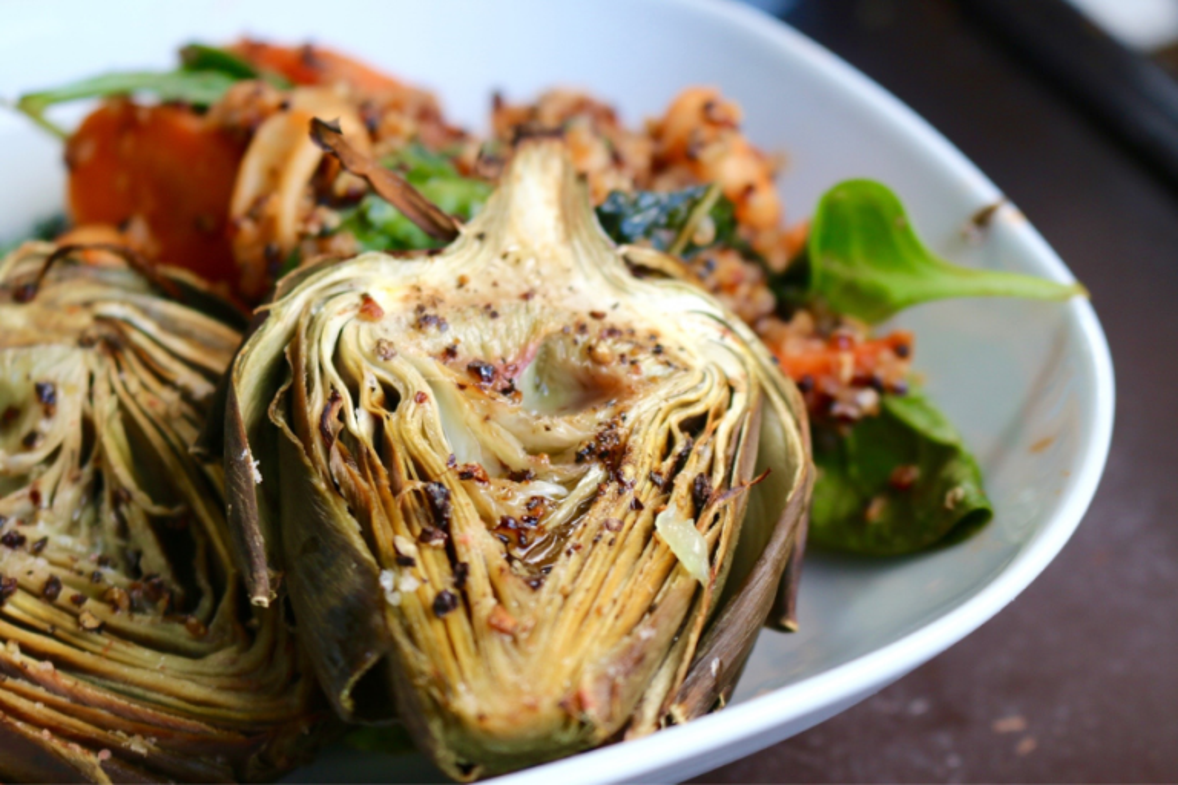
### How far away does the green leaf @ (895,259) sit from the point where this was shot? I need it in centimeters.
25.0 cm

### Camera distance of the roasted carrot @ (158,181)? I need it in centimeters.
26.7 cm

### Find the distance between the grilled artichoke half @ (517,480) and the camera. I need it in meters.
0.191 m

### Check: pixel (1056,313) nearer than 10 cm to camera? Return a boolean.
False

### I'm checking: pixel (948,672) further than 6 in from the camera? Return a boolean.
True

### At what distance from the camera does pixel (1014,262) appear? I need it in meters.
0.249 m

